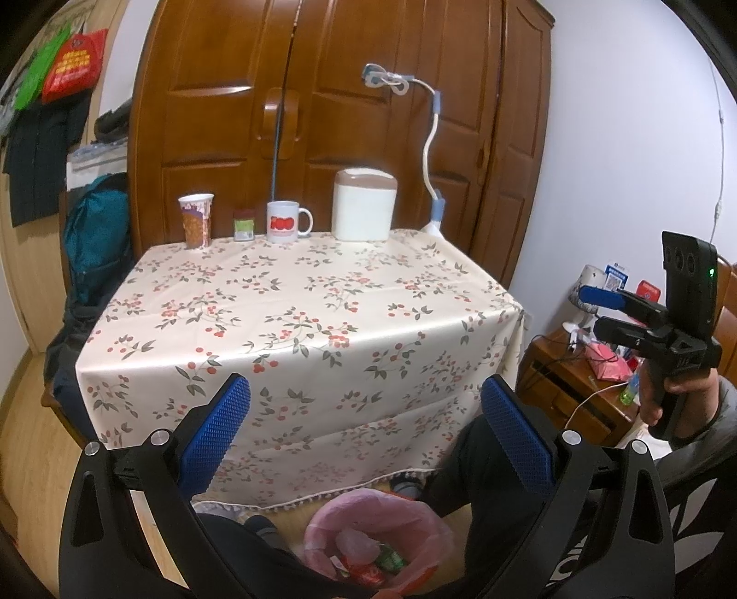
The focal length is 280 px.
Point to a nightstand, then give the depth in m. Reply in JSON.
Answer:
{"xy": [571, 383], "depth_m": 0.764}

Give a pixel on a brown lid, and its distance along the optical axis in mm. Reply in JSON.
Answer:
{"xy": [367, 180], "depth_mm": 674}

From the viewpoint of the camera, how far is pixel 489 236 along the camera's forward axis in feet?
3.679

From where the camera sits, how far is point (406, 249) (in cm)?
74.5

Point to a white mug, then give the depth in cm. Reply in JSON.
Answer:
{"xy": [286, 222], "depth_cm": 65.9}

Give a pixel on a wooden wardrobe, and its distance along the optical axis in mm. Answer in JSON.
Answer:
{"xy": [323, 92], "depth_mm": 602}

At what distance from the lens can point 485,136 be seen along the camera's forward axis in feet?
2.880

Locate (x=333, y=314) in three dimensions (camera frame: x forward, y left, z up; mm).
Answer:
(422, 48, -18)

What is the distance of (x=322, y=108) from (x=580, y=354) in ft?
3.931

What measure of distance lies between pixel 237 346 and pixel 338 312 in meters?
0.162

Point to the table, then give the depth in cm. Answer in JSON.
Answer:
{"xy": [300, 314], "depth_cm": 41.4}

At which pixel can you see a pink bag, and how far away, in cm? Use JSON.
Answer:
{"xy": [378, 530], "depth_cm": 61.3}

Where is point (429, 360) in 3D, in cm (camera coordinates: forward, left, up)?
(45.8, -10.6, -9.6)

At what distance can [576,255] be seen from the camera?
105.0cm

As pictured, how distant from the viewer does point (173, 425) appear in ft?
1.035

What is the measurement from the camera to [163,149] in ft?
1.645

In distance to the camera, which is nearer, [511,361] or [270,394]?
[270,394]

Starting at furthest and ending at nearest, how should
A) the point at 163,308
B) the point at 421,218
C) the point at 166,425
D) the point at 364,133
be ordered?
the point at 421,218
the point at 364,133
the point at 163,308
the point at 166,425

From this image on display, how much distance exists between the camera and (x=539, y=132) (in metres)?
0.957

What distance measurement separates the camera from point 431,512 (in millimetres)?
536

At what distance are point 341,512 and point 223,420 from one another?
66.1 cm

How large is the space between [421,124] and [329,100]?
30.7 centimetres

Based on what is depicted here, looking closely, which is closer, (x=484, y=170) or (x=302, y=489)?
(x=302, y=489)
